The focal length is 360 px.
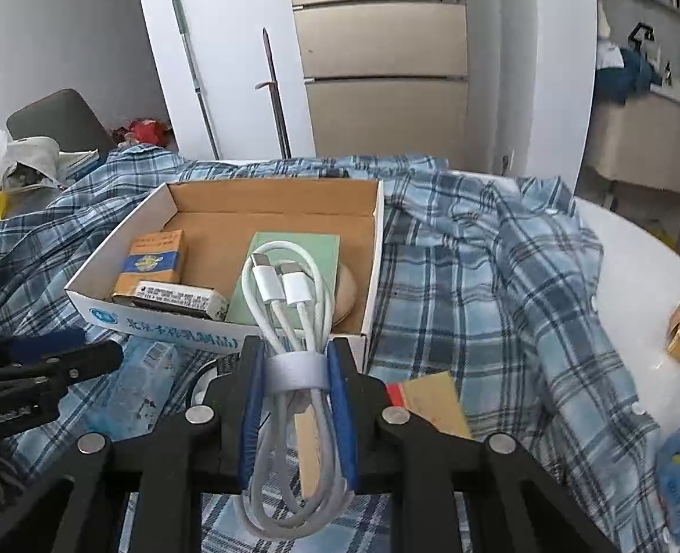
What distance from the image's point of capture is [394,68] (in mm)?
935

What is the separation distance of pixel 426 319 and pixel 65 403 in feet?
0.90

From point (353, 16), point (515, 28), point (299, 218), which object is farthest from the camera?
point (515, 28)

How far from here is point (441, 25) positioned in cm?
81.6

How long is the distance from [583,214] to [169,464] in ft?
1.43

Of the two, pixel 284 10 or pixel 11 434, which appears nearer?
pixel 11 434

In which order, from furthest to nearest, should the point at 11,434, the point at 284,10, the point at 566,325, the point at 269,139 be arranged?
the point at 269,139 > the point at 284,10 > the point at 566,325 > the point at 11,434

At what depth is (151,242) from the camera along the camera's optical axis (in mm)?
300

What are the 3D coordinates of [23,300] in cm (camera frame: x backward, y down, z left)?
(-27.1, 3.2, 33.5)

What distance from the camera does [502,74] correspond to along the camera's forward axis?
1.25 m

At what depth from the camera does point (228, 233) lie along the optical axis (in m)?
0.34

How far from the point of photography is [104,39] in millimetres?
2086

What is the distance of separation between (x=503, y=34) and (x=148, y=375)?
64.00 inches

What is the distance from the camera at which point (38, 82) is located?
5.315ft

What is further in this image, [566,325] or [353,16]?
[353,16]

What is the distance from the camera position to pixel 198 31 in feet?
4.32

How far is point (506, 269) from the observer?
25.8 cm

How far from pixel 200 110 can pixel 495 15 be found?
152.0 centimetres

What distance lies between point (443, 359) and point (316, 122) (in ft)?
3.43

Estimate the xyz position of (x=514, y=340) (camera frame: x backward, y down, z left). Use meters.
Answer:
(-0.224, 0.045, -0.121)

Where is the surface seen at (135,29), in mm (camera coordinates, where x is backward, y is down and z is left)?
(-2374, -2362, 1870)

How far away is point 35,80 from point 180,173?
2604 millimetres

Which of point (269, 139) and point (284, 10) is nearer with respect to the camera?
point (284, 10)
